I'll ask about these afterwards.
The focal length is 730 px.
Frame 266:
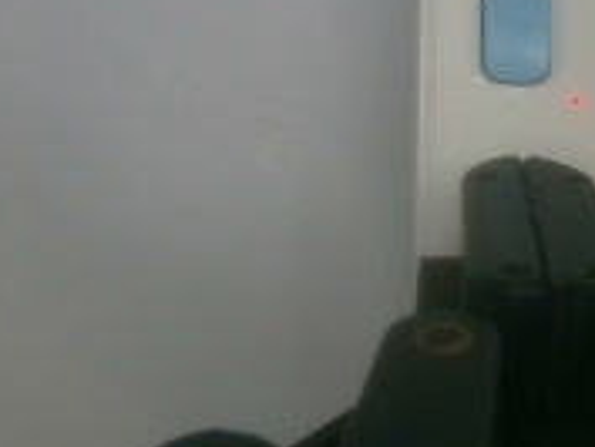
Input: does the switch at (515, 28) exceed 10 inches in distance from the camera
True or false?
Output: False.
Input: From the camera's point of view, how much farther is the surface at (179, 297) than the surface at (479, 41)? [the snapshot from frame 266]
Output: 1.2 inches.
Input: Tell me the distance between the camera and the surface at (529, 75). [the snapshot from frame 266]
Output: 4.4 inches.
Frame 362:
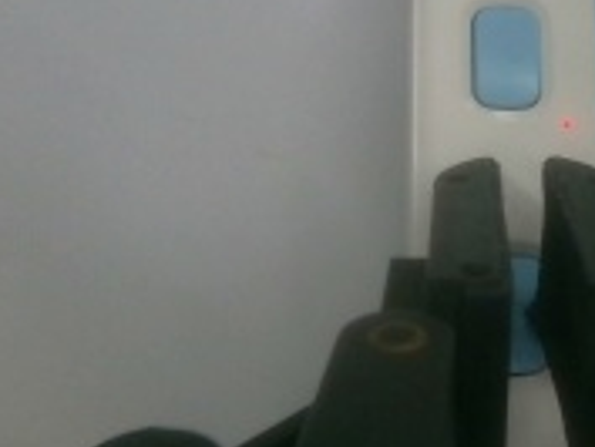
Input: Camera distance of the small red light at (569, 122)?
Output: 4.5 inches.
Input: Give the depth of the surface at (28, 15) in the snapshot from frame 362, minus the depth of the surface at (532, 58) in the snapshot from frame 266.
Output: 1.9 inches.
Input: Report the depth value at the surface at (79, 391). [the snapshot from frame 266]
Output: 5.8 inches.
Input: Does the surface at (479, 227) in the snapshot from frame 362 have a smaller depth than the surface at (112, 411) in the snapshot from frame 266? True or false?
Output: True.
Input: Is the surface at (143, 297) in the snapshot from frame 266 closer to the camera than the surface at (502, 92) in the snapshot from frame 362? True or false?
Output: False.
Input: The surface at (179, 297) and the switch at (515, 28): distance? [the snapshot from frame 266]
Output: 3.1 inches.
